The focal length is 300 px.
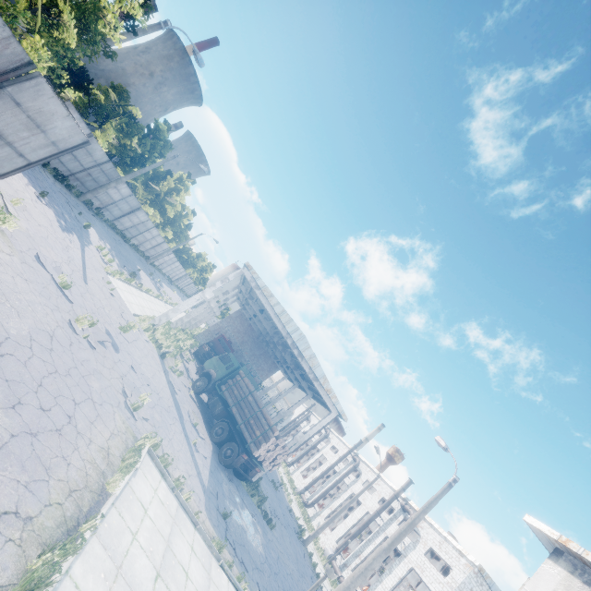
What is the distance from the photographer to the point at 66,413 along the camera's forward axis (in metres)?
7.14

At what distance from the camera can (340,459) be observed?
47188 millimetres

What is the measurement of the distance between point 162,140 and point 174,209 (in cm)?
1098

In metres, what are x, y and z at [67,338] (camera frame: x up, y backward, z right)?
(-1.35, -9.30, -7.17)

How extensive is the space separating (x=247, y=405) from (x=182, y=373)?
4844 mm

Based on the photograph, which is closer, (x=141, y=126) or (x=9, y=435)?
(x=9, y=435)

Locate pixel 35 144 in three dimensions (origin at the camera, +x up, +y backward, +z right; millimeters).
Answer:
(4630, -9062, -7972)

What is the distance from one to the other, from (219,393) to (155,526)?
12.2m

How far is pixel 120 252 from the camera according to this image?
27391mm

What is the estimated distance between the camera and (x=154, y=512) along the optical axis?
811cm

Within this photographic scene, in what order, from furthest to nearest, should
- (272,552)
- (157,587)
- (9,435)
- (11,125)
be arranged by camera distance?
(272,552)
(11,125)
(157,587)
(9,435)

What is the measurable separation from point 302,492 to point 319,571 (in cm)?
2090

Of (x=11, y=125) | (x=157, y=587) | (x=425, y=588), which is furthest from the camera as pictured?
(x=425, y=588)

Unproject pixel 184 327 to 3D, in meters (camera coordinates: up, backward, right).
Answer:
(-3.60, -33.41, -12.58)

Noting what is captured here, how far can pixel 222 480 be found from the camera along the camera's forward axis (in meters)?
15.3

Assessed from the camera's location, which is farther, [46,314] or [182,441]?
[182,441]

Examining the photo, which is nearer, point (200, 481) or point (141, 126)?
point (200, 481)

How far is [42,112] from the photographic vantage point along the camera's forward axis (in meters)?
8.32

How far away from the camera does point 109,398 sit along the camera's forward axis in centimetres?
950

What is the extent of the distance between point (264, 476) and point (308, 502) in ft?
70.6

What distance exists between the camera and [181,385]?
62.7 ft

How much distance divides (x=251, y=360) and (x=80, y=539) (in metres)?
37.2

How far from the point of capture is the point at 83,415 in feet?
25.4
